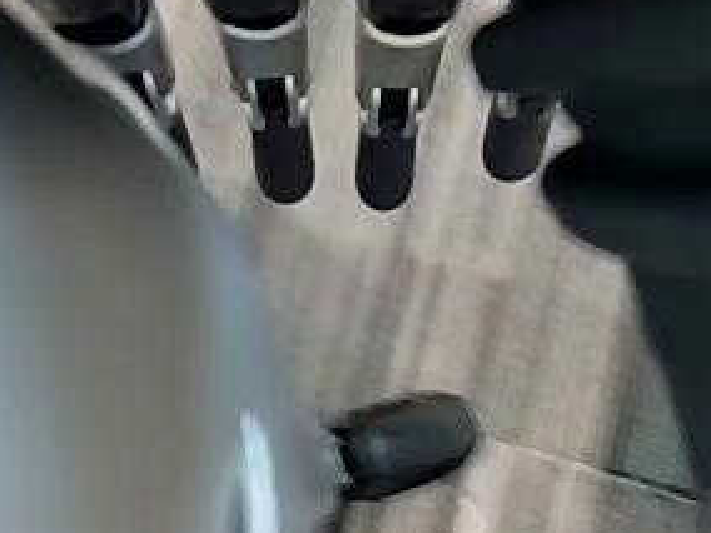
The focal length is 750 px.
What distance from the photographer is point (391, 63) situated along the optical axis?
15.2 cm

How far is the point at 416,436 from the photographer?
529 mm

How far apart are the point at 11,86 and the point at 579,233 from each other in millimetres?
58

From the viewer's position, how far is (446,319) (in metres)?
0.592

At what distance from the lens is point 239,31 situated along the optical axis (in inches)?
5.72

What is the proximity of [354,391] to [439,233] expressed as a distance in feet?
0.464

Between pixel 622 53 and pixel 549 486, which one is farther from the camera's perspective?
pixel 549 486

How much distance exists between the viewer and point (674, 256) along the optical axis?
6.2 centimetres

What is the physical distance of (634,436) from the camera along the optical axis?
0.570 meters

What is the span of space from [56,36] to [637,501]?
55.0 centimetres

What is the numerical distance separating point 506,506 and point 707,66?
0.552m

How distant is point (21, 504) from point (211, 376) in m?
0.034

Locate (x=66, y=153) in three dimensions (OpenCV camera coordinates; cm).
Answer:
(-3.1, -1.2, 8.1)

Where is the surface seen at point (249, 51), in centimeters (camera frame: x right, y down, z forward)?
(-2.1, -4.3, 15.1)

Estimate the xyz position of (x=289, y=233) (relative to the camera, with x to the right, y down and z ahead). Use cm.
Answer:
(-5.3, -2.6, 60.3)

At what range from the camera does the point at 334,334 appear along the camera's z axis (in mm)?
590

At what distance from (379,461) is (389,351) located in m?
0.097

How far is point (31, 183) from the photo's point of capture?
0.076m

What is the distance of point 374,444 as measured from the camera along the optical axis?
519 millimetres
